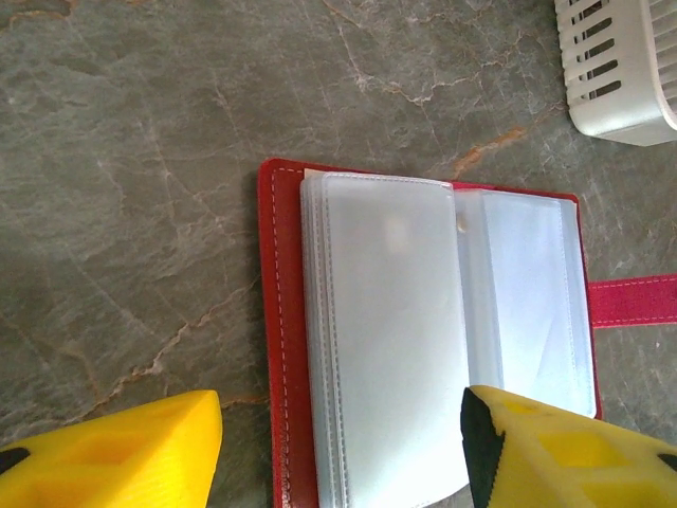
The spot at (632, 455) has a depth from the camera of 6.0 centimeters.
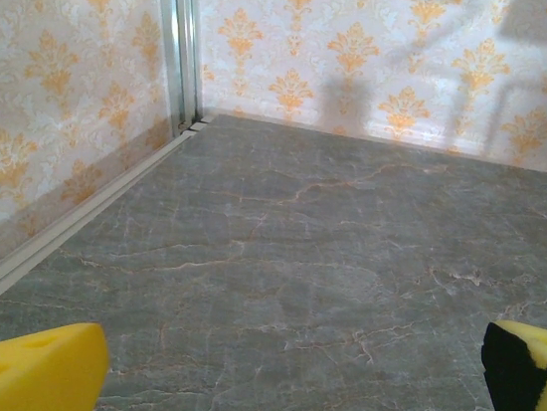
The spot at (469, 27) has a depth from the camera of 40.0 centimeters.
